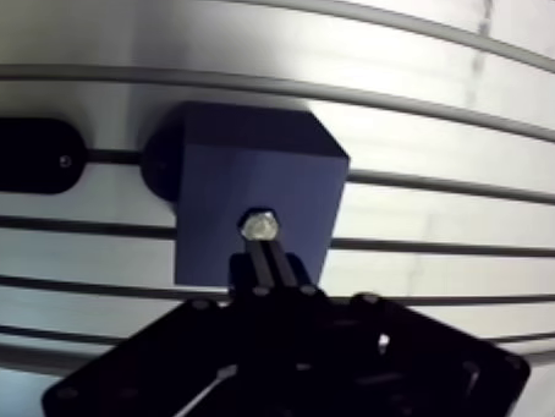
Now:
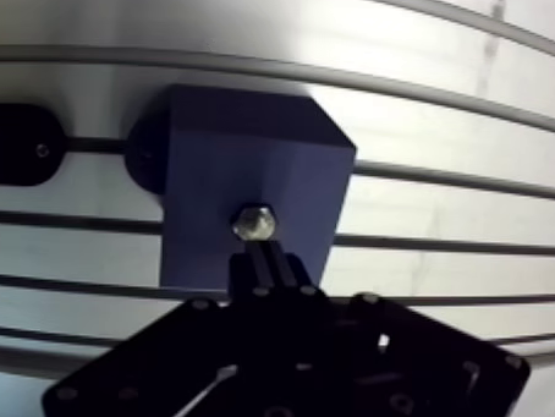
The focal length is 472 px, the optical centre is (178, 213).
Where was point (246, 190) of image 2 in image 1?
[251, 196]
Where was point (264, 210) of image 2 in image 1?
[268, 215]
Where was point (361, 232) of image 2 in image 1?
[357, 236]
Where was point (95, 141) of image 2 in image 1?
[114, 153]
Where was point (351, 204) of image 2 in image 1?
[346, 210]
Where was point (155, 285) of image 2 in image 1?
[170, 286]
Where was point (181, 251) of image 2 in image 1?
[193, 251]
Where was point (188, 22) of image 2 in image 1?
[198, 44]
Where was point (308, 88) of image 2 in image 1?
[308, 103]
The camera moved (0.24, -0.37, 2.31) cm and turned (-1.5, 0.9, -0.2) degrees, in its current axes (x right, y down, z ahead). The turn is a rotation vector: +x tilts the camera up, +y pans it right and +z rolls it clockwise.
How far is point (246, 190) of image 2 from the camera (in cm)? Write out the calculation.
Match in image 1: (251, 196)
Lens distortion: small
Corrected for the turn = (251, 196) rotated by (1.5, -0.9, 0.2) degrees = (244, 184)
Disparity in y = 184 - 190 = -6 px, too small to triangulate
Estimated depth ≈ 18.6 cm
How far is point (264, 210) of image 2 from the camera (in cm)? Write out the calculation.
Match in image 1: (268, 215)
Lens distortion: small
Corrected for the turn = (268, 215) rotated by (1.5, -0.9, 0.2) degrees = (260, 203)
Disparity in y = 203 - 210 = -7 px, too small to triangulate
Estimated depth ≈ 18.8 cm
